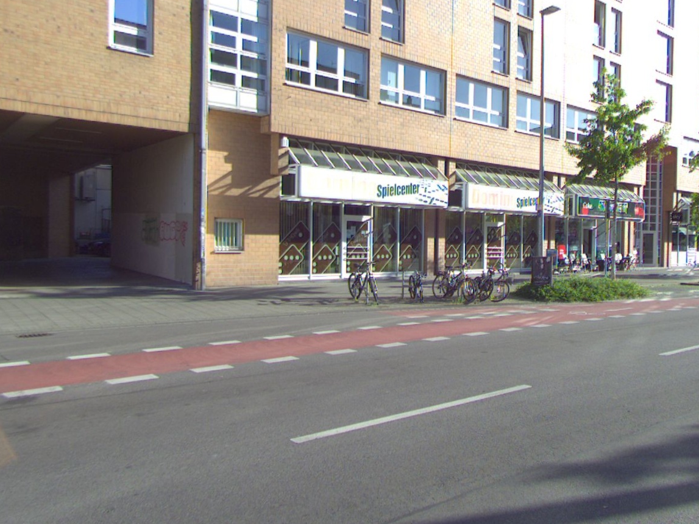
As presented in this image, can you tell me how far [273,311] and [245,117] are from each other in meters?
7.77

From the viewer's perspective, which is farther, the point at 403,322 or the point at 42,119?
the point at 42,119

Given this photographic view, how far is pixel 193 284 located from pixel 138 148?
6510 millimetres

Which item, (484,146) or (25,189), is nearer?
(484,146)

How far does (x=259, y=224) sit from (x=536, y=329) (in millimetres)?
10961

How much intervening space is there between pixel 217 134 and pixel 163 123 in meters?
2.00

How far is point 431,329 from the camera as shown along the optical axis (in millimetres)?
10984

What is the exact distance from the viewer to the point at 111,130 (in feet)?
60.5

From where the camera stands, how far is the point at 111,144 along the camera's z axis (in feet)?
70.0

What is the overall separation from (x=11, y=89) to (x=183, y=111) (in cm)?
416

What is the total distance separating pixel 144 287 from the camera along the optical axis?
17059 mm

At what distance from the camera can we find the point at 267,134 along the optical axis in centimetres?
1961

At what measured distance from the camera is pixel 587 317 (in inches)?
508

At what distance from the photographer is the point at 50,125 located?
17648mm

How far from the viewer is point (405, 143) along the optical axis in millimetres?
22212

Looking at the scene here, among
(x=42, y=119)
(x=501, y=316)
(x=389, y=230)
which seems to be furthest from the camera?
(x=389, y=230)

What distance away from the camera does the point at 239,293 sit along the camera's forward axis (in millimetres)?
16803

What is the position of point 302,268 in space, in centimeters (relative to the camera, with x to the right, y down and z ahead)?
(-159, 20, 2107)

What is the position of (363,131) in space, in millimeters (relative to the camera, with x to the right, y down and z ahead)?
(508, -4401, 21035)

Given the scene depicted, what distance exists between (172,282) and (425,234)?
10454 millimetres

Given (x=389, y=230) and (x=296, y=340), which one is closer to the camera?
(x=296, y=340)

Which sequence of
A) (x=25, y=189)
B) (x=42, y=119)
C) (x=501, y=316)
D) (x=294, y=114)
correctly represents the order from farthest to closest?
(x=25, y=189), (x=294, y=114), (x=42, y=119), (x=501, y=316)

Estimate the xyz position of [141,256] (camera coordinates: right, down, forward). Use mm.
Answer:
(-7117, -190, 21394)
